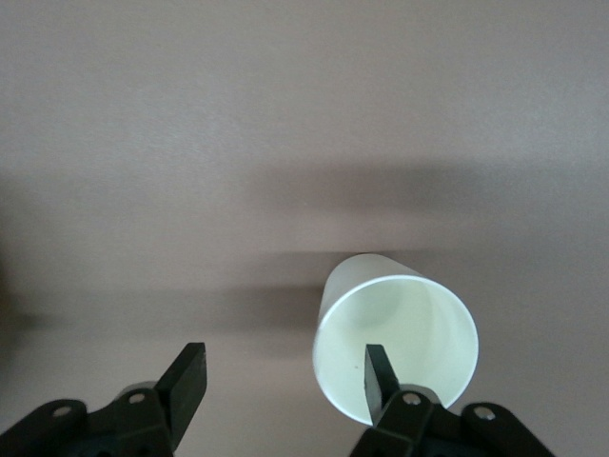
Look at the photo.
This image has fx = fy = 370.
> Determine the additional camera distance of the surface at (x=299, y=261) over the surface at (x=118, y=423). Measure in inches. Leave out the unit.
5.6
> Can you see whether the surface at (x=138, y=423) or the surface at (x=55, y=38) is farther from the camera?
surface at (x=55, y=38)
> Depth of the surface at (x=445, y=193) from the viewer? Measure in inches. Leave out the unit.
9.4
